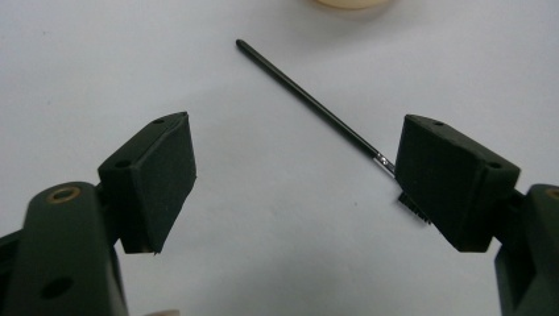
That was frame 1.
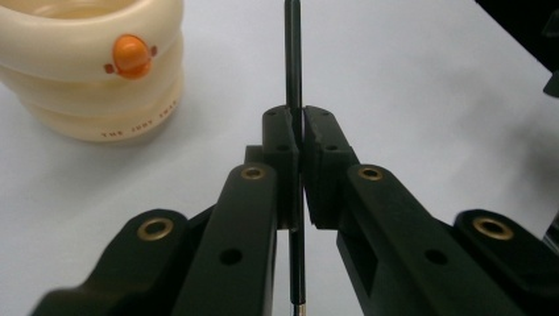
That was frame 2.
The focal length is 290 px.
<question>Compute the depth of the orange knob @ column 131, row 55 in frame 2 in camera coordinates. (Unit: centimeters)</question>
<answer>around 13.1 cm</answer>
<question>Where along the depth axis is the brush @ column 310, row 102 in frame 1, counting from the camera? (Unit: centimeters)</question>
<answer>around 17.9 cm</answer>
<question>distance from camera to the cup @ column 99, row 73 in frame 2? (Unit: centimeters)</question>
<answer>around 13.1 cm</answer>
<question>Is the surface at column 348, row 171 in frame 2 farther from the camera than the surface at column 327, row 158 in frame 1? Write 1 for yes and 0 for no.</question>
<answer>0</answer>
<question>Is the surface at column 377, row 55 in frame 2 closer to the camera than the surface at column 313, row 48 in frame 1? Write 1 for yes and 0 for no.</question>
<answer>0</answer>
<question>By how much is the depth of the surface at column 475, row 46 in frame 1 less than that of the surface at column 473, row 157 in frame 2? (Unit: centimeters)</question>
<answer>10.3 cm</answer>
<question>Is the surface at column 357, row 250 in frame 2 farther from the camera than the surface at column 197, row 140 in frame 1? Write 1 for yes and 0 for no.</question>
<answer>0</answer>
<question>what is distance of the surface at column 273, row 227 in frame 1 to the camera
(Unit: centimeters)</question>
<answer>around 16.0 cm</answer>
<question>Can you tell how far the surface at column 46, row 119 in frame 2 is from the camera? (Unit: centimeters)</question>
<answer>around 16.8 cm</answer>
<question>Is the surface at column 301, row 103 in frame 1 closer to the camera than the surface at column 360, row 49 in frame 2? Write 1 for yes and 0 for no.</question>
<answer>1</answer>
